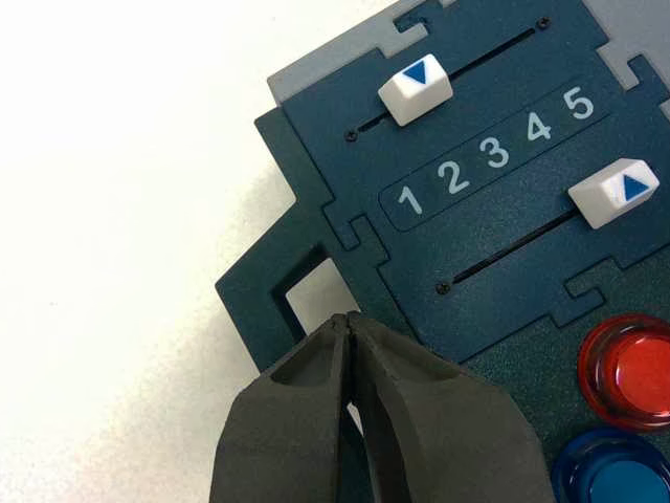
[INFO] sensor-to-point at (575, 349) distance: 137 mm.
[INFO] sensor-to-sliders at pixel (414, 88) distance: 133 mm.
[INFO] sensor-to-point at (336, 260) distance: 144 mm.
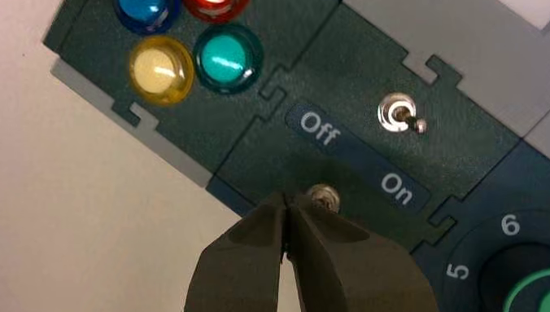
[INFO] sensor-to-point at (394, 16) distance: 150 mm.
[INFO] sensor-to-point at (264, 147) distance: 169 mm.
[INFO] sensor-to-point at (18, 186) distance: 290 mm.
